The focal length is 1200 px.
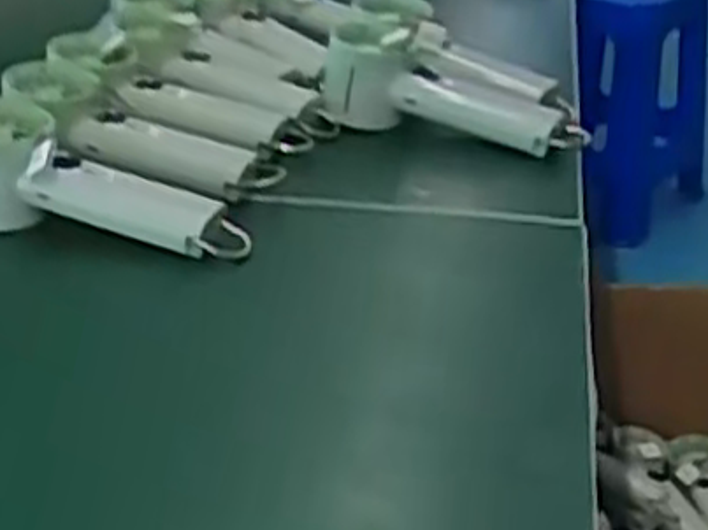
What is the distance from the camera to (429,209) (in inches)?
29.70

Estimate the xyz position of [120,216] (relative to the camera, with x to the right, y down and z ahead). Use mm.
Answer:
(-138, -29, 700)

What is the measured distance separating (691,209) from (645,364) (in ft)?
5.074

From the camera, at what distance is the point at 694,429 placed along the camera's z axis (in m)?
1.432

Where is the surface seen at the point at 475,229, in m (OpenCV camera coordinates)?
(0.074, -0.022, 0.738)

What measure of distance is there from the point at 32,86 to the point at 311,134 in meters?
0.198

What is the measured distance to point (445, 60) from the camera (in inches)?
35.09

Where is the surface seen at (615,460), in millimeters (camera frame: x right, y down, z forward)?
(281, 211, 1307)

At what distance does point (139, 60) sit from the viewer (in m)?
0.851

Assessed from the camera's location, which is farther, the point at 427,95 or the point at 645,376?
the point at 645,376

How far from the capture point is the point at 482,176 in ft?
2.724

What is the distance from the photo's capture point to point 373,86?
0.842 m

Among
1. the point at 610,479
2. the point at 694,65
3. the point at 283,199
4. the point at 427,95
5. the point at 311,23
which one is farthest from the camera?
the point at 694,65

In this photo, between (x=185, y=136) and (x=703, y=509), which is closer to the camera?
(x=185, y=136)

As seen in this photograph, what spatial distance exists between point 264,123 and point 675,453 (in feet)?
2.588

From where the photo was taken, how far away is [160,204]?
2.280 ft

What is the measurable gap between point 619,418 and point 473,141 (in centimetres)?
66.0

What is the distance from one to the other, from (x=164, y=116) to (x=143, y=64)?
2.97 inches

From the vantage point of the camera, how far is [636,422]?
1423mm

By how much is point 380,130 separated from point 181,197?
20.5cm

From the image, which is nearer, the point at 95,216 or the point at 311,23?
the point at 95,216

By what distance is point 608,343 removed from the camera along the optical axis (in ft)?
4.337

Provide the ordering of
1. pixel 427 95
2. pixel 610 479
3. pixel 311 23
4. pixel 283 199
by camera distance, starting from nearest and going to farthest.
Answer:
1. pixel 283 199
2. pixel 427 95
3. pixel 311 23
4. pixel 610 479
